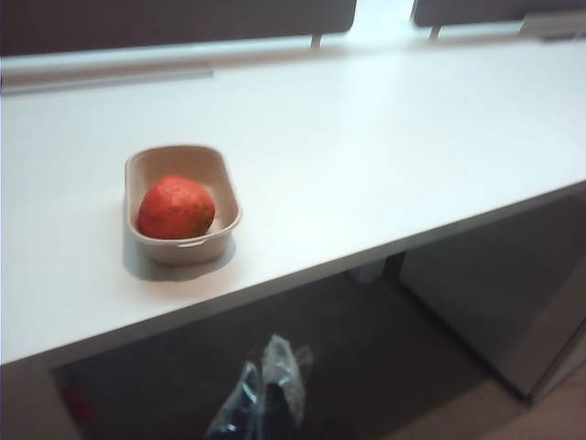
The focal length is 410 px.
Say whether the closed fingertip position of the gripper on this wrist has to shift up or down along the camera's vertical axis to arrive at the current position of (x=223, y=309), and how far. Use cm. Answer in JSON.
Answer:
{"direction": "down", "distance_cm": 4.9}

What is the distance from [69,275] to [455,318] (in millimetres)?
1114

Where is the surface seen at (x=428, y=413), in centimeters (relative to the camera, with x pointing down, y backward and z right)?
(50.7, -109.9, 33.5)

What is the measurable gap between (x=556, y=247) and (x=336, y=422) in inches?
26.38

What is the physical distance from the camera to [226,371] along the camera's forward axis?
1.152 meters

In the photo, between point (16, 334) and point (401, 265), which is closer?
point (16, 334)

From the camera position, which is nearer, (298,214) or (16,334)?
(16,334)

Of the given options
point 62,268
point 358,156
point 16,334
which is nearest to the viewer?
point 16,334

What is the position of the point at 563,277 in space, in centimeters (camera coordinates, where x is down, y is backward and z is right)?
(12.3, -91.6, 57.6)

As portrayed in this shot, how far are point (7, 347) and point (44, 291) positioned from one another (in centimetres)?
6.3

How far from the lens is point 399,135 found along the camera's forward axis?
0.694 meters

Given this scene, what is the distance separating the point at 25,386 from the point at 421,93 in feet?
2.581

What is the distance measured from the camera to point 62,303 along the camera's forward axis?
38.1 cm

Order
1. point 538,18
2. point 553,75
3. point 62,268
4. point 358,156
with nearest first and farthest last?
point 62,268 → point 358,156 → point 553,75 → point 538,18

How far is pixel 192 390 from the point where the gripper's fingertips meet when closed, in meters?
1.123

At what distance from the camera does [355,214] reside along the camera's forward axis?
1.701ft

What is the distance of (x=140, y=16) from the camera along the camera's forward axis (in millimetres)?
844

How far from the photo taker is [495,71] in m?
0.976

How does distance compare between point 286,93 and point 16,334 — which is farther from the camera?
point 286,93

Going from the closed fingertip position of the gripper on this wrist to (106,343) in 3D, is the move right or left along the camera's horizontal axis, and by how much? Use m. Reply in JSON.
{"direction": "left", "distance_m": 0.160}

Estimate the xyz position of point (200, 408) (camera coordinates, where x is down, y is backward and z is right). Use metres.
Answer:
(0.478, -1.067, -0.257)

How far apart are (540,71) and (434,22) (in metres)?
0.342

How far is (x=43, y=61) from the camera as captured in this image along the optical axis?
2.668 ft

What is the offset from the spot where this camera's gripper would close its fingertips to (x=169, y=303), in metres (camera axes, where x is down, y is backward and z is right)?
(0.039, -0.294, -0.113)

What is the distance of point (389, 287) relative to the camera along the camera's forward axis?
4.742 feet

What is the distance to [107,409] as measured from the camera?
104.8cm

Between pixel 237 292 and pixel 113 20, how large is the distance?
0.699 m
